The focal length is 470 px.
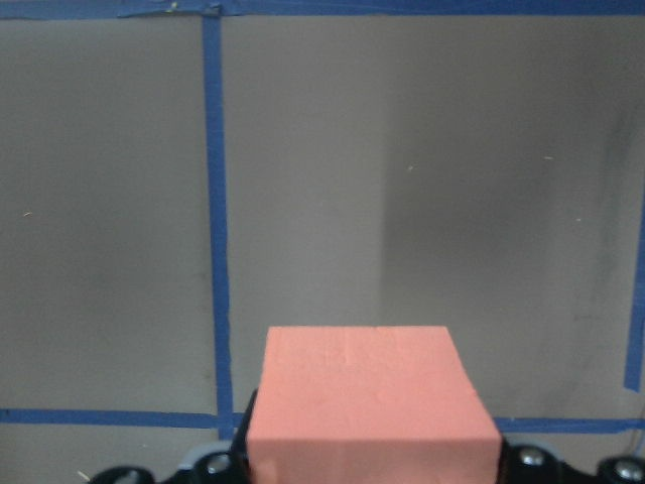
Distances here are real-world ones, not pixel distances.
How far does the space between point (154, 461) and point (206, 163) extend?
187 millimetres

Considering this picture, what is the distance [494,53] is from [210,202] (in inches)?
6.76

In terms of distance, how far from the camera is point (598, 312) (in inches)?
10.52

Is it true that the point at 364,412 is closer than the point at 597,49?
Yes

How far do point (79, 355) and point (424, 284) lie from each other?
209mm

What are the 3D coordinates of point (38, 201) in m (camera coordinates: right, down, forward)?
(-0.162, -0.024, 0.265)

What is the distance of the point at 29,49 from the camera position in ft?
0.82

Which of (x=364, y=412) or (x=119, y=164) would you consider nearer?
(x=364, y=412)

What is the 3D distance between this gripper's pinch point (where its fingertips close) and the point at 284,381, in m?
0.04

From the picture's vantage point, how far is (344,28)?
24.4 centimetres

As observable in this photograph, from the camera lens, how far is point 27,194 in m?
0.26

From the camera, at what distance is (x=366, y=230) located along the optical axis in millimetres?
263

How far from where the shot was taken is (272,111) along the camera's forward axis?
25.3 centimetres

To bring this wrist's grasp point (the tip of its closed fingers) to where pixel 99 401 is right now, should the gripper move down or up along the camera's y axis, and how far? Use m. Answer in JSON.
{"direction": "down", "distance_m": 0.039}

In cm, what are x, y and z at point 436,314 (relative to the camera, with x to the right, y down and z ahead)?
(6.5, 4.1, 27.0)

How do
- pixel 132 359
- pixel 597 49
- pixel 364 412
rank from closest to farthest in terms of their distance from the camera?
1. pixel 364 412
2. pixel 597 49
3. pixel 132 359

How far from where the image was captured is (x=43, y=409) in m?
0.29

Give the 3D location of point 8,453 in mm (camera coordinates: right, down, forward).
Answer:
(-199, 132, 293)

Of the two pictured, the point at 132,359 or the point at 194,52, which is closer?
the point at 194,52

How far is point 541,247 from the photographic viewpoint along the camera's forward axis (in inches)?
10.30

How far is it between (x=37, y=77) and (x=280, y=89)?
13.2 centimetres

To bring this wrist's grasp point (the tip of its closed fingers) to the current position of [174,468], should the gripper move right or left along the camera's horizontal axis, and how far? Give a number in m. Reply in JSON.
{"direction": "left", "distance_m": 0.045}

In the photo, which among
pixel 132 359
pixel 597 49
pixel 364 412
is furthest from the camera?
pixel 132 359

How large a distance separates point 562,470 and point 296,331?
0.08 metres

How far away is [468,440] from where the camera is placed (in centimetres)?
10.8

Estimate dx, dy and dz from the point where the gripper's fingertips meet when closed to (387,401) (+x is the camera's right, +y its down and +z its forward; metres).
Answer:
(0.004, -0.017, -0.041)

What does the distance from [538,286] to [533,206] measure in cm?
4.6
